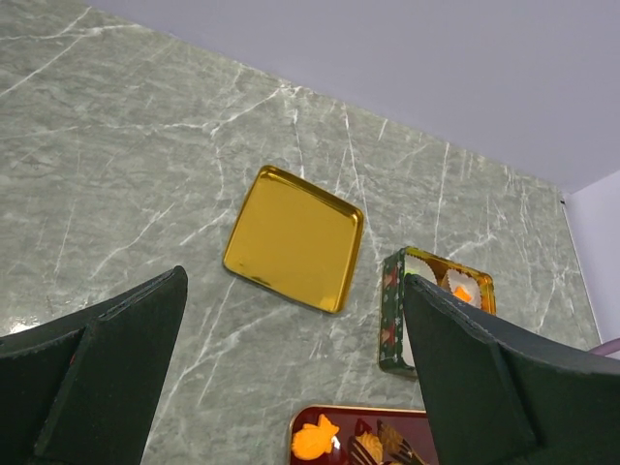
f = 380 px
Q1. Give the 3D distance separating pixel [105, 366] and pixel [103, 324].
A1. 10 millimeters

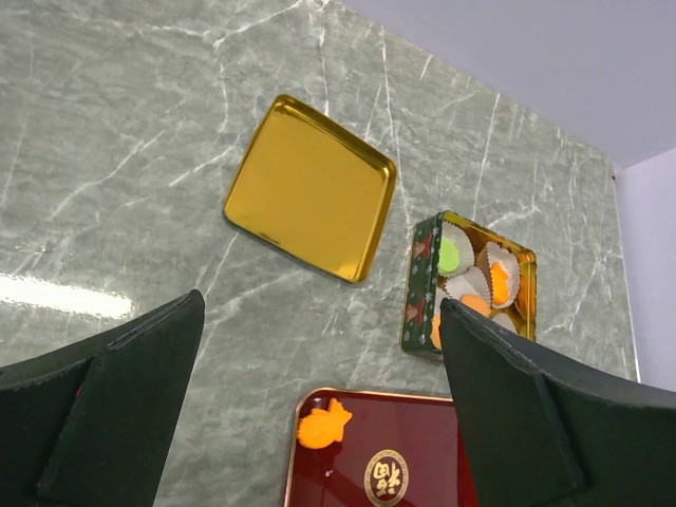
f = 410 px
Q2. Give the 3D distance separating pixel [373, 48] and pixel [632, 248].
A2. 656 millimeters

